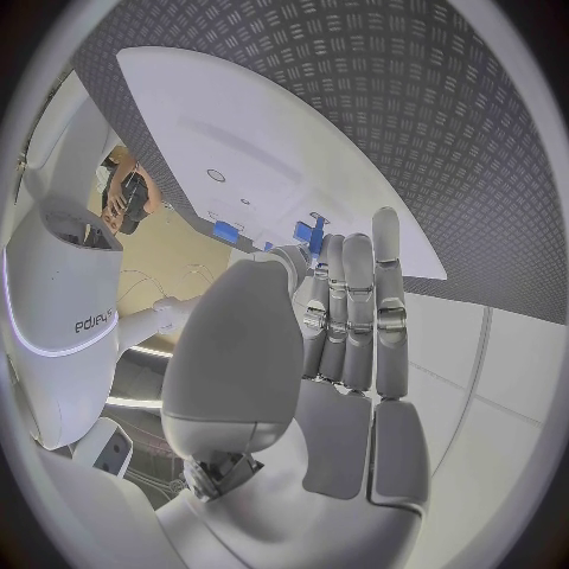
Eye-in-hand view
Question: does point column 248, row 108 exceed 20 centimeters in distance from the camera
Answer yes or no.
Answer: no

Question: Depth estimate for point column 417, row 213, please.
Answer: 10.7 centimeters

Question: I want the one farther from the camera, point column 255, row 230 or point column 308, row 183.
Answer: point column 255, row 230

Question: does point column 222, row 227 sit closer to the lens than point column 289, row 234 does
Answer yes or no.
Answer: no

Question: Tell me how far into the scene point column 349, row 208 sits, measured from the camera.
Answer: 14.0 centimeters

